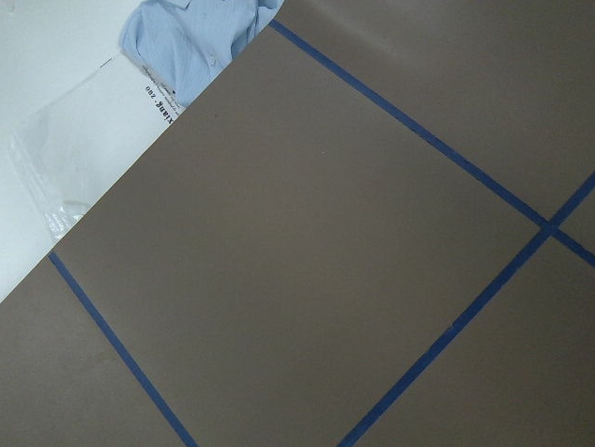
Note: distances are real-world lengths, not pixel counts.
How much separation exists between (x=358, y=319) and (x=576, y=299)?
20.0cm

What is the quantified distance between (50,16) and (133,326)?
61.9 centimetres

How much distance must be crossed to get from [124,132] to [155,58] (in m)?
0.12

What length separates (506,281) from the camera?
41.4 centimetres

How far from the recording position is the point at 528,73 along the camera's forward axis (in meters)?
0.46

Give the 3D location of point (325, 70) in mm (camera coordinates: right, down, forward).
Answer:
(32, -178, 511)

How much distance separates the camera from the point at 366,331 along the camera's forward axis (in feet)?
1.42

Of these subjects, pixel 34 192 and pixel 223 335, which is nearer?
pixel 223 335

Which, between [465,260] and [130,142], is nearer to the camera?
[465,260]

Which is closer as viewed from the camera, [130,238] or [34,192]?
[130,238]

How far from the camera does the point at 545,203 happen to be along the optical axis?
42.2 centimetres

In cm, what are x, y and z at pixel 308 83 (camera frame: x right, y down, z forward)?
(1.3, -16.4, 51.2)

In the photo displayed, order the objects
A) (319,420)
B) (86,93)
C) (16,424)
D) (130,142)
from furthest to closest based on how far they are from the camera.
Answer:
(86,93), (130,142), (16,424), (319,420)

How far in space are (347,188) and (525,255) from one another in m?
0.18

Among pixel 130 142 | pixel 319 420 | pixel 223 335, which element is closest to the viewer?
pixel 319 420

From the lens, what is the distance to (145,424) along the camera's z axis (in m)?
0.46

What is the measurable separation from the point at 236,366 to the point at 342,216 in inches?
7.59

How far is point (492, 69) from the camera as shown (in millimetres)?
465

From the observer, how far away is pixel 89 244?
52.8cm

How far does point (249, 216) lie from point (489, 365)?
0.28 m

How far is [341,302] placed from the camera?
444 mm

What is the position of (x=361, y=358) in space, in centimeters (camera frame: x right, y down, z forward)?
(6.3, 13.2, 42.7)

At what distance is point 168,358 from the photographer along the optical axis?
1.551 ft
